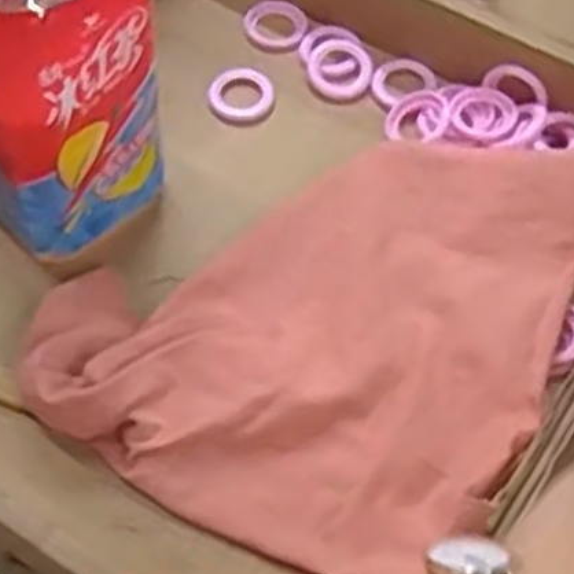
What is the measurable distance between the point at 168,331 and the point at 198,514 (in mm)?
89

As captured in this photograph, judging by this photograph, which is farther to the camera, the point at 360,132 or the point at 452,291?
the point at 360,132

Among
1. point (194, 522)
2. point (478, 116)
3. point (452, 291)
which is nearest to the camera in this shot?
point (194, 522)

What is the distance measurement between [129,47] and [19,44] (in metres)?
0.06

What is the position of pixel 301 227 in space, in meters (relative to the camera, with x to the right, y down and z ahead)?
(0.007, -0.030, 0.568)

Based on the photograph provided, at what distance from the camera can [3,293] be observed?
552 millimetres

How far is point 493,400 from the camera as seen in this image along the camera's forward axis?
1.713 ft

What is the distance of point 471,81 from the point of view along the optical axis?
0.63 metres

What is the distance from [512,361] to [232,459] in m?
0.15

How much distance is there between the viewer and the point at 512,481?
0.46 metres

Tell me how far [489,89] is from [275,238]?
0.15 meters

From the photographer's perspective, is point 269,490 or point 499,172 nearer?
point 269,490

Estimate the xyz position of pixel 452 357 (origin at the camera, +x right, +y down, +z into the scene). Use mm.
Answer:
(80, 35, 536)

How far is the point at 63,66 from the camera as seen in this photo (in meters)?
0.46

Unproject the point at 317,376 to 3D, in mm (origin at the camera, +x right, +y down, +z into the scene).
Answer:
(14, 43, 520)

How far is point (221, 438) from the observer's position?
0.49 metres

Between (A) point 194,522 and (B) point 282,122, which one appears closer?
(A) point 194,522

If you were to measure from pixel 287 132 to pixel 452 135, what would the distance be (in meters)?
0.09

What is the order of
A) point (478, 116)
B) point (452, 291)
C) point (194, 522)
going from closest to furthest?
point (194, 522) < point (452, 291) < point (478, 116)

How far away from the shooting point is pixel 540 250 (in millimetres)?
567

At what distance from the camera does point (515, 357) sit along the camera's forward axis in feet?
1.75

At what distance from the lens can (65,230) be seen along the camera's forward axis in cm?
54.2

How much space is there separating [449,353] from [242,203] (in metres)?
0.14
